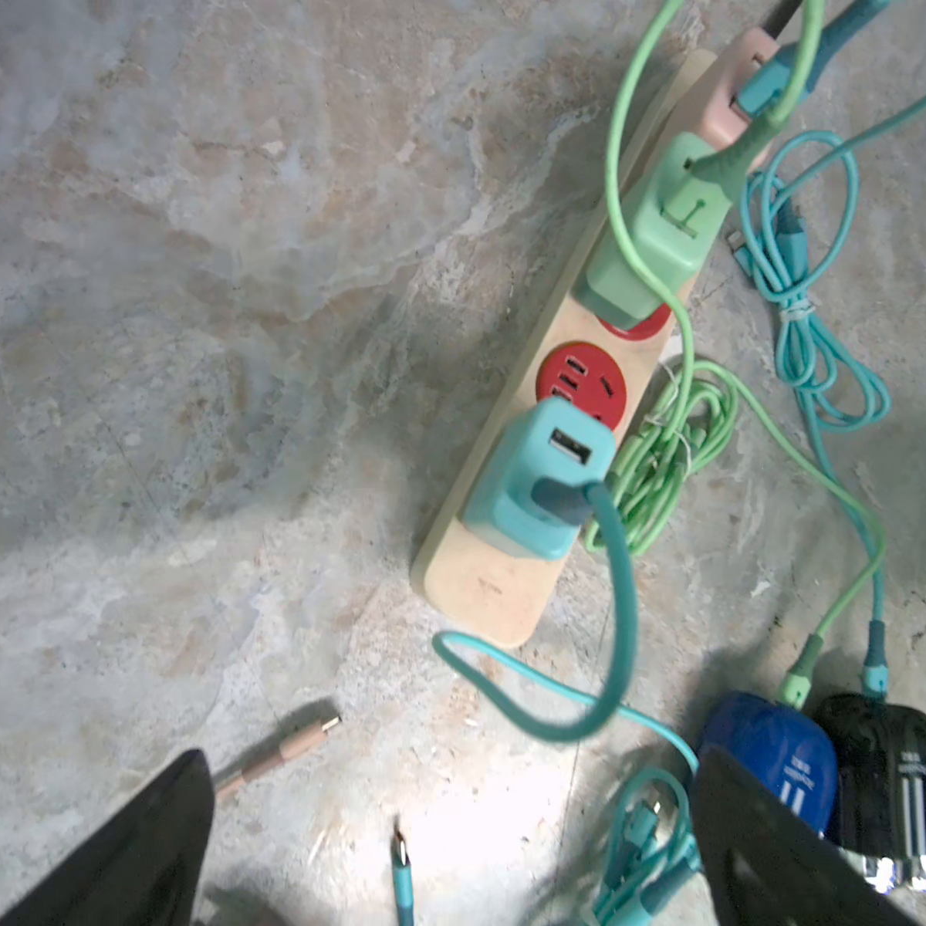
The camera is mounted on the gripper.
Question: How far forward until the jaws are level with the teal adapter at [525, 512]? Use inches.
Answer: Around 2.7 inches.

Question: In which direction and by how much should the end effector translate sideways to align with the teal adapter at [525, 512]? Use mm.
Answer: Right: 22 millimetres.

